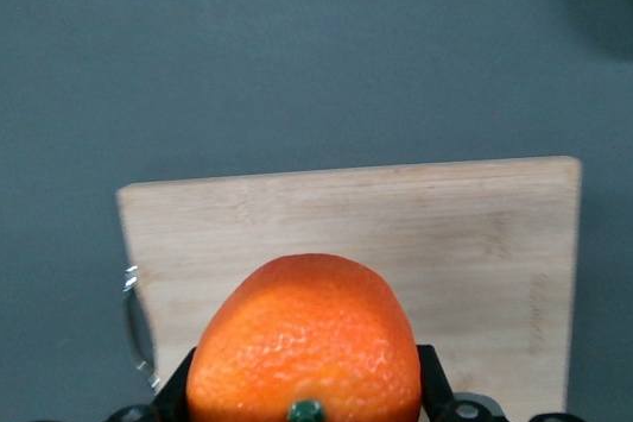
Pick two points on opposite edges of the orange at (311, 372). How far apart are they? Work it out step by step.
Actual size ≈ 6.4 cm
Opposite edges: (189, 372), (418, 372)
Size in the image = 418 - 189 = 229 px
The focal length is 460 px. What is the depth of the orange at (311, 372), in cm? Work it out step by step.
Distance from the camera = focal length * actual size / size in the image = 460 * 6.4 / 229 = 12.9 cm
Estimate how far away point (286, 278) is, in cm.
13.6
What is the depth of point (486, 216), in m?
0.33
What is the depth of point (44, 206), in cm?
35.1
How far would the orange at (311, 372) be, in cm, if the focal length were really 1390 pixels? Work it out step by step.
Distance from the camera = focal length * actual size / size in the image = 1390 * 6.4 / 229 = 38.8 cm
